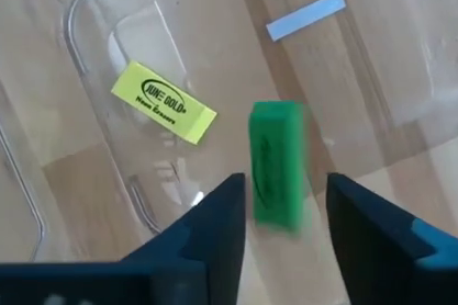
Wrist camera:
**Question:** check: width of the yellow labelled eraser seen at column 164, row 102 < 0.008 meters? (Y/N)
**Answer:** N

